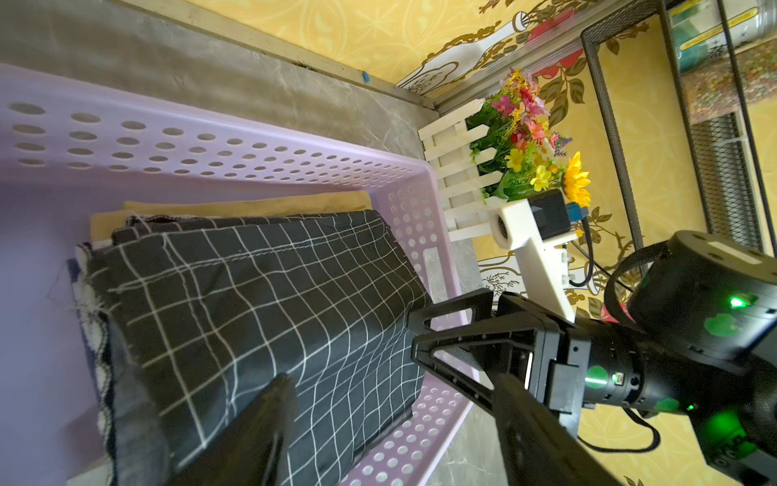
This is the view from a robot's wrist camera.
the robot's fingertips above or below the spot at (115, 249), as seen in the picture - below
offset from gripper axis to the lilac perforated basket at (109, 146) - 13.7 centimeters left, then 6.5 centimeters up
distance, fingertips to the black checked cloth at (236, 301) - 9.7 centimeters
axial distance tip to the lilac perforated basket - 7.4 centimeters
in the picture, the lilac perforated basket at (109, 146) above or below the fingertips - above
